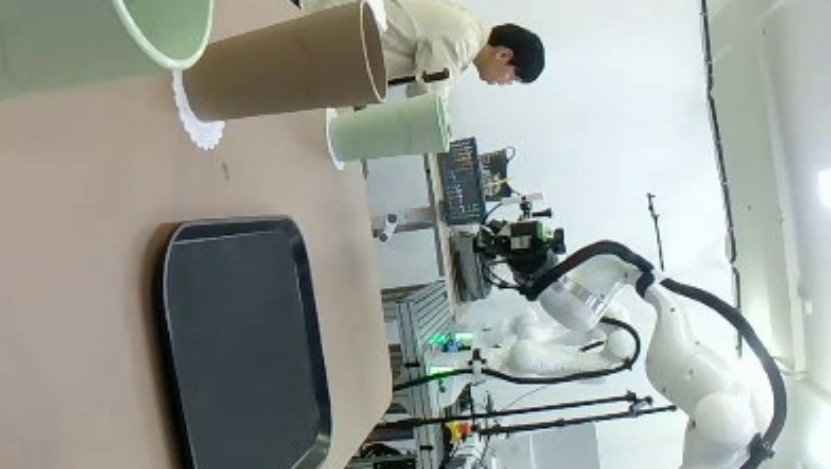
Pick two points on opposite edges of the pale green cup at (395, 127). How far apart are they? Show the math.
Real size ~ 16.9 cm
Edge pixels: (329, 135), (447, 122)
Apparent size = sqrt((447 - 329)**2 + (135 - 122)**2) = 119 px
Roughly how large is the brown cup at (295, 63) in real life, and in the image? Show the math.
Real size ~ 16.6 cm
Edge pixels: (183, 79), (380, 51)
Apparent size = sqrt((380 - 183)**2 + (79 - 51)**2) = 199 px
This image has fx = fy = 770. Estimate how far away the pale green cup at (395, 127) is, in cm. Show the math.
Depth = focal length * real size / apparent size = 770 * 16.9 / 119 = 109.4 cm
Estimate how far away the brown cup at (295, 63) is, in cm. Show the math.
Depth = focal length * real size / apparent size = 770 * 16.6 / 199 = 64.2 cm
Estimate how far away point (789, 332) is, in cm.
383.6
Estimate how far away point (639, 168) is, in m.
3.585
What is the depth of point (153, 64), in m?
0.227
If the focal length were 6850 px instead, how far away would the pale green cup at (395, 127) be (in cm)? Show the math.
Depth = focal length * real size / apparent size = 6850 * 16.9 / 119 = 972.8 cm
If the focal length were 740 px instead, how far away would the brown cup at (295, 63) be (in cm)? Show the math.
Depth = focal length * real size / apparent size = 740 * 16.6 / 199 = 61.7 cm
